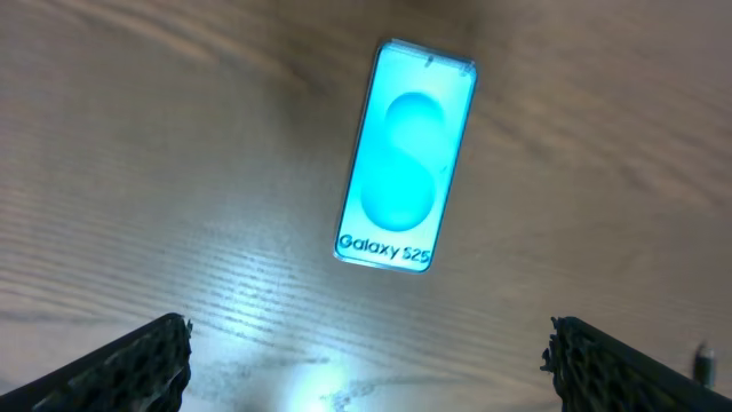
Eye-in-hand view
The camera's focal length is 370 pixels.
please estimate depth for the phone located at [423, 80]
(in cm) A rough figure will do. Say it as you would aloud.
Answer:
Twenty-four centimetres
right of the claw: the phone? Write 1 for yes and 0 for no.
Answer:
1
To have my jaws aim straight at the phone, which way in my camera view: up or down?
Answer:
Up
